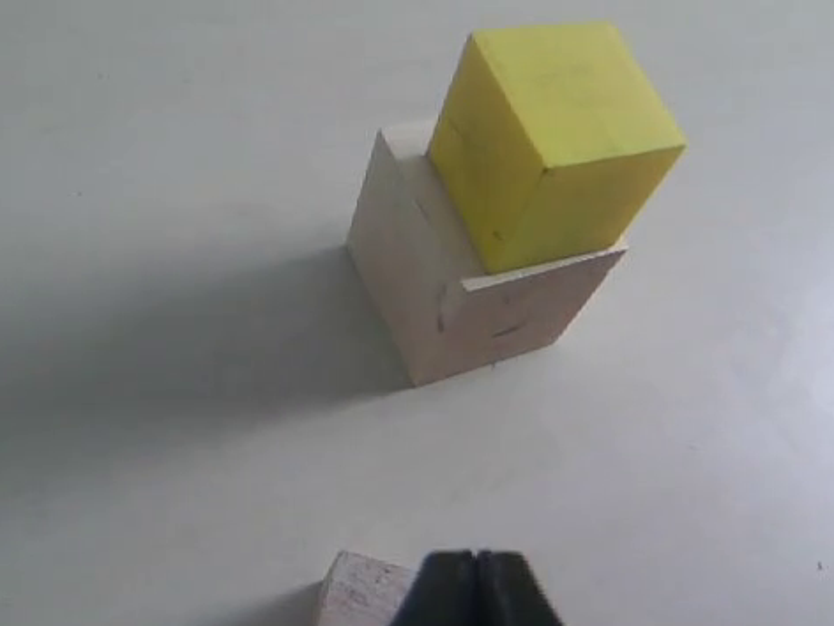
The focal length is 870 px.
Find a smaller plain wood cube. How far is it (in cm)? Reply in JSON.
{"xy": [364, 591], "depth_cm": 30.0}
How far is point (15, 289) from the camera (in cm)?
35.3
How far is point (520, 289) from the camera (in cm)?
34.5
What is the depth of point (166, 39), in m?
0.436
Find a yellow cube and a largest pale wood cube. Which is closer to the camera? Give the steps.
Yellow cube: at (553, 142), depth ~ 28.3 cm
Largest pale wood cube: at (454, 317), depth ~ 34.0 cm
Depths: 28.3 < 34.0
Closer to the camera: yellow cube
